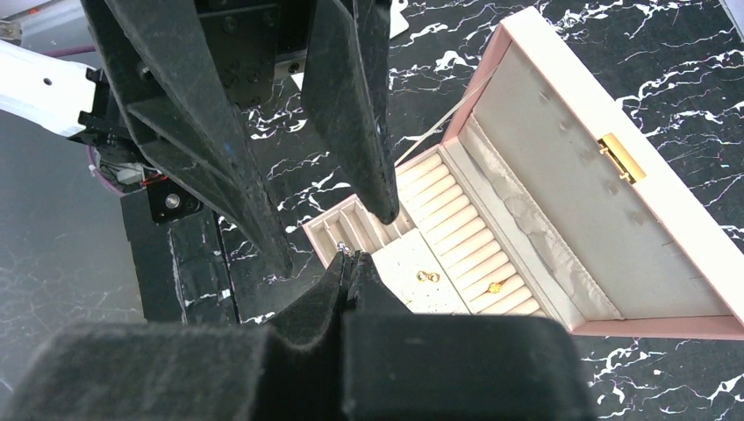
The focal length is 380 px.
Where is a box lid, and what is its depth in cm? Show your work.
Position in the image: (647, 240)
Opposite edges: (481, 64), (695, 315)
Apparent size = √((695 - 481)² + (315 - 64)²) = 330 px
Real size ≈ 22.5 cm
Distance from the camera = focal length × real size / apparent size = 380 × 22.5 / 330 = 25.9 cm
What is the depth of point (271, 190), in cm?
49.9
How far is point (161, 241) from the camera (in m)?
0.502
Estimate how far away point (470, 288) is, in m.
0.380
